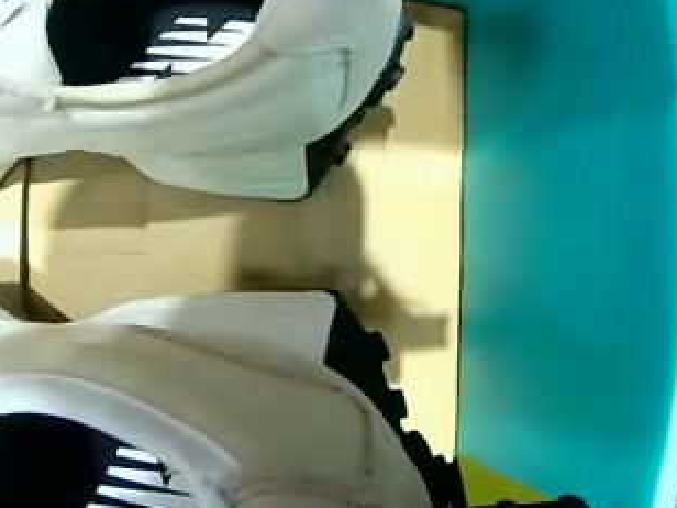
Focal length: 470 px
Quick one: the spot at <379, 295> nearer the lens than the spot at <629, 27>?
No.

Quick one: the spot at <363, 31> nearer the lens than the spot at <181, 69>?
Yes.

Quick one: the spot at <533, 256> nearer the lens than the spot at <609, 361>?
No.

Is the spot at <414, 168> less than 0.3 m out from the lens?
Yes.

